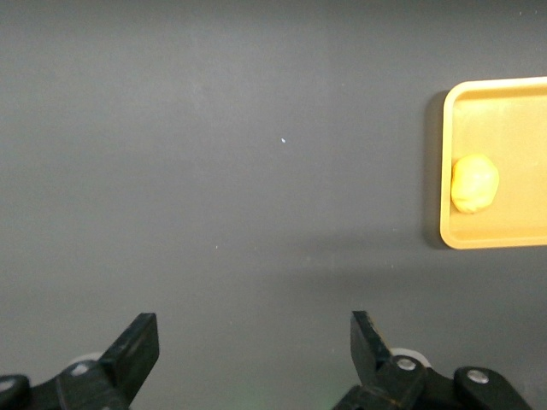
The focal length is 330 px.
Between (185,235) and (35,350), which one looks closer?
(185,235)

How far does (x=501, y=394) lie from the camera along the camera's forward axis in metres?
0.089

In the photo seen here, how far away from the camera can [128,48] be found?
52.3cm

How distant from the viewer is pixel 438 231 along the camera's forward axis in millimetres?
567

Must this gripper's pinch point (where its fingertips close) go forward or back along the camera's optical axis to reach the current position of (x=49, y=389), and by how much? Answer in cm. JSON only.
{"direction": "back", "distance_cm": 6.2}

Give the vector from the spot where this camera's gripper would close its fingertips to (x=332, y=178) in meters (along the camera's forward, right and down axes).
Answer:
(0.390, 0.105, -0.112)

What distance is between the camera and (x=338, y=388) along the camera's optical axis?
619 mm

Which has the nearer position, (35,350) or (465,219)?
(465,219)

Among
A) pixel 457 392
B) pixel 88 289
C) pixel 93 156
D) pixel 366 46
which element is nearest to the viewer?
pixel 457 392

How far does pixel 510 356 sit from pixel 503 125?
16.45 inches

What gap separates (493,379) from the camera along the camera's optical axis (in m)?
0.094

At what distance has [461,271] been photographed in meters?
0.578

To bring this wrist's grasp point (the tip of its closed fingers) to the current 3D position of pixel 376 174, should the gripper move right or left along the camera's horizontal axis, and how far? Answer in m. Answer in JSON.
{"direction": "right", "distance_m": 0.178}

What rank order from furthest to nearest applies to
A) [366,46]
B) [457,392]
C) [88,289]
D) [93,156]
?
[88,289]
[93,156]
[366,46]
[457,392]

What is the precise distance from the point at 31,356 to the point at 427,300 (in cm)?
74.1

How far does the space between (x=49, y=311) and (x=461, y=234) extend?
2.452ft

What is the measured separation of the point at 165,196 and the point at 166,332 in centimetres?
25.4

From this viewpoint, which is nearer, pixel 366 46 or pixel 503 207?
pixel 366 46

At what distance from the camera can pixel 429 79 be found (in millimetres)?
525

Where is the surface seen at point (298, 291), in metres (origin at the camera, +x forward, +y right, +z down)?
(0.588, 0.040, 0.148)

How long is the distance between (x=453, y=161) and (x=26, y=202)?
728mm

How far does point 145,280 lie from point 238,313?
175 millimetres

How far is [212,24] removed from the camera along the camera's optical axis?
0.515 m

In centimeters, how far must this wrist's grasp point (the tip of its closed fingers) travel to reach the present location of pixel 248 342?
48.0

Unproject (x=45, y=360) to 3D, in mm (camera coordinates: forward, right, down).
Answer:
(618, -434, 285)

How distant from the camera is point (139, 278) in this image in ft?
1.931

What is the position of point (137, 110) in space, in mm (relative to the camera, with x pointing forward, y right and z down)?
(539, -227, -161)
